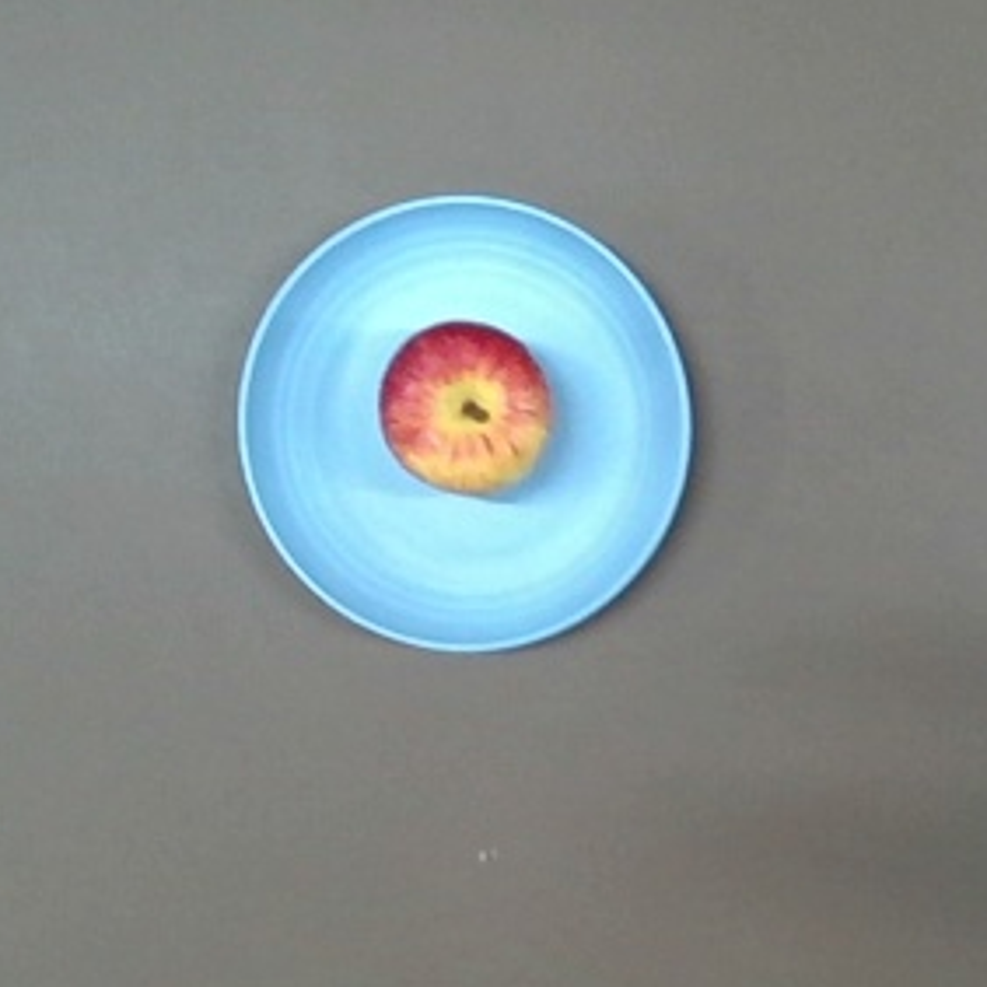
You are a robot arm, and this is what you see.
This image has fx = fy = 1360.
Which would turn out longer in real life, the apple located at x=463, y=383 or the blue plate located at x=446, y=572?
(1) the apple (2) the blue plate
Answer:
2
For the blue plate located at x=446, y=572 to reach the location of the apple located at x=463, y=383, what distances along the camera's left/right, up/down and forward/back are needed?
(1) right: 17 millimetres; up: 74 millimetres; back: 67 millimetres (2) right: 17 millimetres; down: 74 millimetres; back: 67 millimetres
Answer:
1
